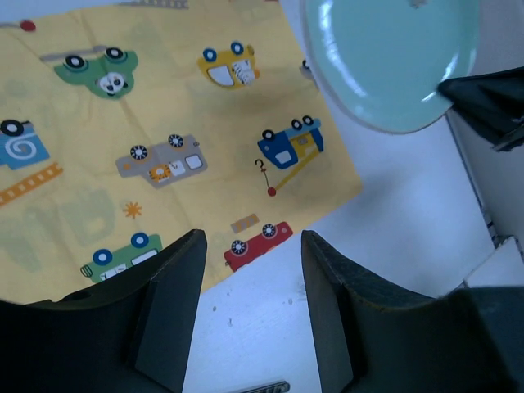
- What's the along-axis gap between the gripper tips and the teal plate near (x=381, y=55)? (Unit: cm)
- Around 21.2 centimetres to go.
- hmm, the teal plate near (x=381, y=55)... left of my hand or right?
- Right, judging by the image.
